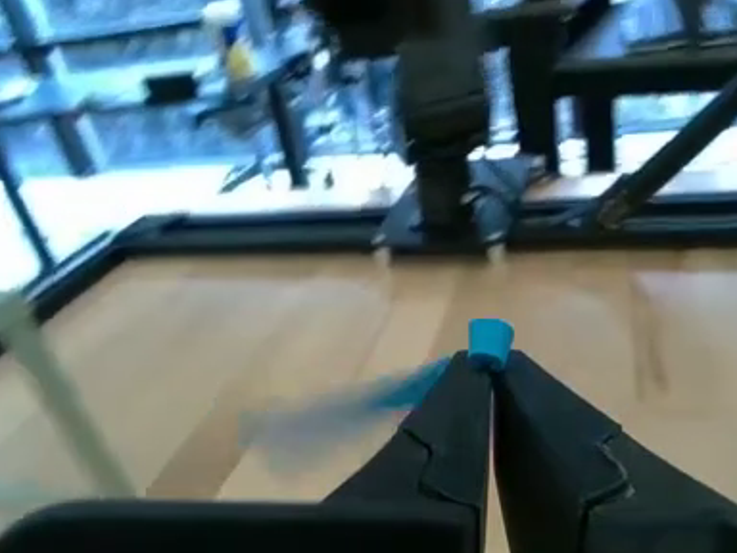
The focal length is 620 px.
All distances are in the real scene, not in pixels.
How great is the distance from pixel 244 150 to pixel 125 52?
0.90m

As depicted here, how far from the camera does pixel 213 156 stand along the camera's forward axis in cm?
353.5

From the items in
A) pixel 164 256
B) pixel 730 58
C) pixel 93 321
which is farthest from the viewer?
pixel 730 58

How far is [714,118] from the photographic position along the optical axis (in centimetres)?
43.9

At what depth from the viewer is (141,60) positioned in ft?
11.61

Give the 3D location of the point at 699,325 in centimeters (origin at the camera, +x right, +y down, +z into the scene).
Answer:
(22.9, 3.4, 41.0)

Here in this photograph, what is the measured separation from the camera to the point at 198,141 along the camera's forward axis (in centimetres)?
350.9

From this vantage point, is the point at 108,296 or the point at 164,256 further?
the point at 164,256

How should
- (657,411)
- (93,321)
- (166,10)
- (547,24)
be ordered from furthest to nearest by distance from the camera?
(166,10), (547,24), (93,321), (657,411)

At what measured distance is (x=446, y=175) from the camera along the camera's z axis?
54.5 centimetres

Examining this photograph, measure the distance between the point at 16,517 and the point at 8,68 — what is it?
13.468 ft

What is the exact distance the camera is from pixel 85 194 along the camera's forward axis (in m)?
3.74

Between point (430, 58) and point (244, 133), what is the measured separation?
2.81 metres

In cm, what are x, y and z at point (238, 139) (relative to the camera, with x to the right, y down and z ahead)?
(-65.0, -69.9, 322.9)

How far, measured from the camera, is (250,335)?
520 mm

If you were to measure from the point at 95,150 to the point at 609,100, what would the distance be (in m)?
3.49

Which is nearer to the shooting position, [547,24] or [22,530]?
[22,530]

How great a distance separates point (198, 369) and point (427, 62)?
298 mm

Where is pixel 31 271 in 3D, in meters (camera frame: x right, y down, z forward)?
(-1.497, -0.023, 2.917)

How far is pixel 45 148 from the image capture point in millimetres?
3785

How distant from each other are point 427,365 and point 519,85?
62.6cm

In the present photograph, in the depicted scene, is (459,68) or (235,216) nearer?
(459,68)

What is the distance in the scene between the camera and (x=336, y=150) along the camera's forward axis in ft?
9.40
